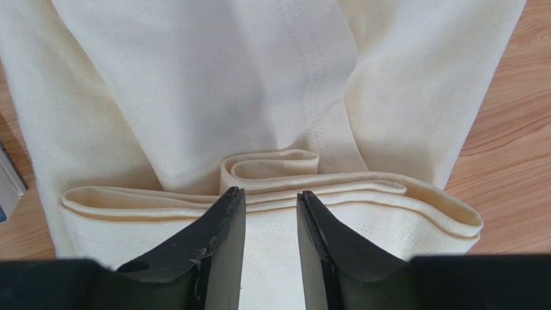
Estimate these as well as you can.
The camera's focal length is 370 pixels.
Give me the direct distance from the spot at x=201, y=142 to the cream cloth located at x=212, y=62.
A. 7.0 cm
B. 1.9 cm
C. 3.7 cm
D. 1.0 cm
C
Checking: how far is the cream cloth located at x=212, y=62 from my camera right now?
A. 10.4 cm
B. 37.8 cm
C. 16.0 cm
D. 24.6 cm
C
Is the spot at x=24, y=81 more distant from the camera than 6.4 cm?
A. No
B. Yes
B
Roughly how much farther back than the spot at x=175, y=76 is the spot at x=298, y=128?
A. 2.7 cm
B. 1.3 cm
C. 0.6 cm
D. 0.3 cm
A
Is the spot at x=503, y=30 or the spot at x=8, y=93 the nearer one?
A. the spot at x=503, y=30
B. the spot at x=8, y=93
B
